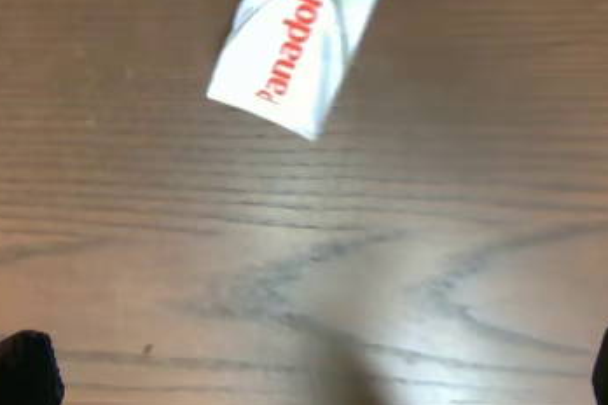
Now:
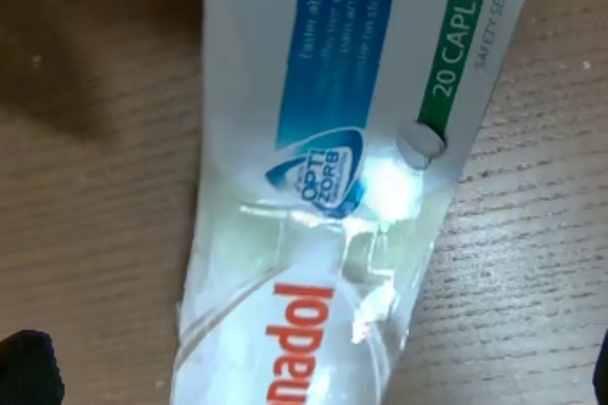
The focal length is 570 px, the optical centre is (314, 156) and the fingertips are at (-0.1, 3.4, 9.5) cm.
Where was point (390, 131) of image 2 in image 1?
out of view
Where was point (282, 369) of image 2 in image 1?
[284, 51]
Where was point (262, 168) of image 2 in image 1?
out of view
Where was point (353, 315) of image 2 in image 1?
[329, 23]
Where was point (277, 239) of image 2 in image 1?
out of view
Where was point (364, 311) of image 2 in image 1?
[335, 23]
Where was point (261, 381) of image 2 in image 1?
[271, 58]
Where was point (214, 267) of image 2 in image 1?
out of view
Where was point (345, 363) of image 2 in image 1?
[317, 59]
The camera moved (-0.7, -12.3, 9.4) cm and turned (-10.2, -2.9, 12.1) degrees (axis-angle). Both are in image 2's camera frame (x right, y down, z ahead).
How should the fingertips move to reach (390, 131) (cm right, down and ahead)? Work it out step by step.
Match in image 1: out of view, so can't triangulate
Estimated depth ≈ 9.5 cm
Right of the camera = (x − centre x) × depth ÷ focal length = (390 − 314) × 9.5 ÷ 570 = 1.3 cm
Down from the camera = (y − centre y) × depth ÷ focal length = (131 − 156) × 9.5 ÷ 570 = -0.4 cm
From the fingertips = (right, down, depth) − fingertips = (1.3, -0.4, 9.5) − (-0.1, 3.4, 9.5) = (1.4, -3.8, 0.0) cm
If I closed now, would that point be between the fingertips? no
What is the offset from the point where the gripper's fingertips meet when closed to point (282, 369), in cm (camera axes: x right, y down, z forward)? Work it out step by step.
Match in image 1: (284, 51)
Lens distortion: small
Corrected for the turn = (284, 51) rotated by (10.2, 2.9, -12.1) degrees = (279, -51)
Parallax in y = -51 − 369 = -420 px
Pixels from centre = -51 − 156 = -207 px
Depth = (focal length × move down − pixels from centre × move ahead) ÷ parallax = (570 × (-12.3) − (-207) × 9.4) ÷ (-420) = (-7011 − (-1945.8)) ÷ (-420) = -5065.2 ÷ (-420) = 12.1 cm
Right of the camera = (x − centre x) × depth ÷ focal length = (282 − 314) × 12.1 ÷ 570 = -0.7 cm
Down from the camera = (y − centre y) × depth ÷ focal length = (369 − 156) × 12.1 ÷ 570 = 4.5 cm
From the fingertips = (right, down, depth) − fingertips = (-0.7, 4.5, 12.1) − (-0.1, 3.4, 9.5) = (-0.6, 1.1, 2.6) cm
If I closed now, would that point be between the fingertips? no
